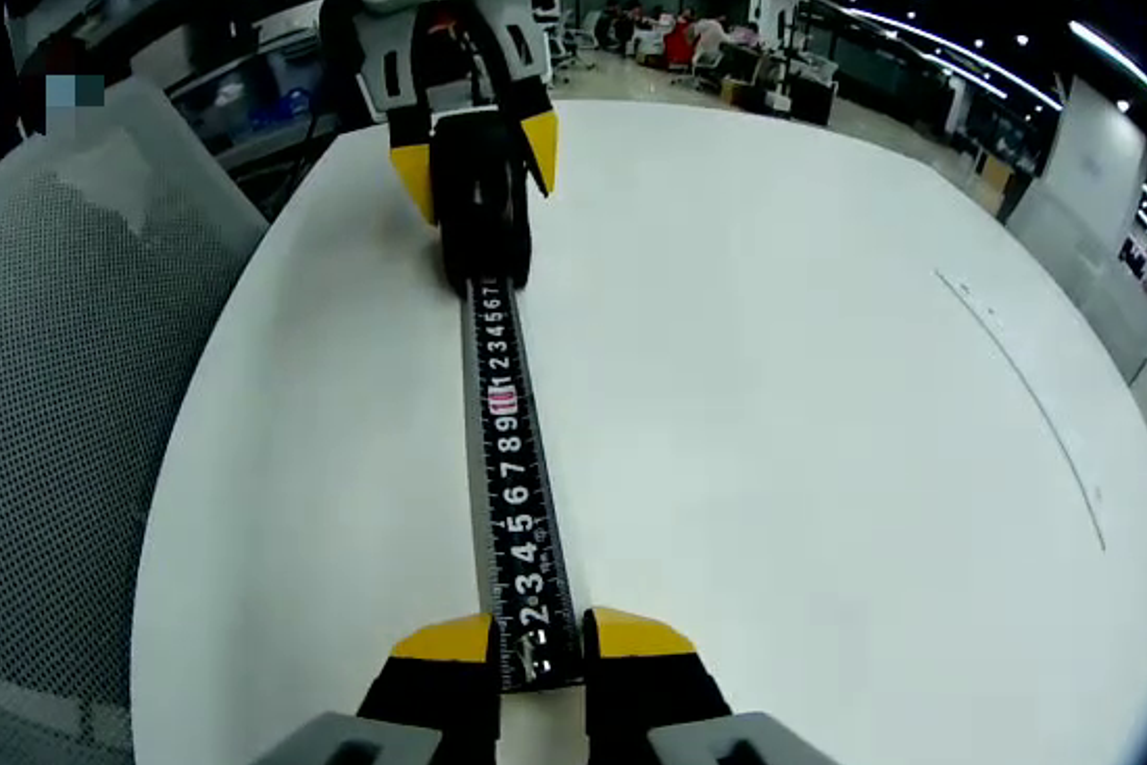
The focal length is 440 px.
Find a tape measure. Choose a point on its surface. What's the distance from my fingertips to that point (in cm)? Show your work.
Where the fingertips would meet: pixel (558, 608), depth ≈ 12.5 cm
Tape measure: pixel (511, 495), depth ≈ 14.3 cm
Ahead = object depth - fingertip depth = 14.3 - 12.5 = 1.8 cm
Right of the fingertips ≈ -1.5 cm
Down from the fingertips ≈ -3.3 cm
Distance = √(ahead² + right² + down²) = √(1.8² + (-1.5)² + (-3.3)²) = 4.0 cm
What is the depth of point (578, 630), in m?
0.114
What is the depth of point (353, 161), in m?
0.388
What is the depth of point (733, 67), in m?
3.461
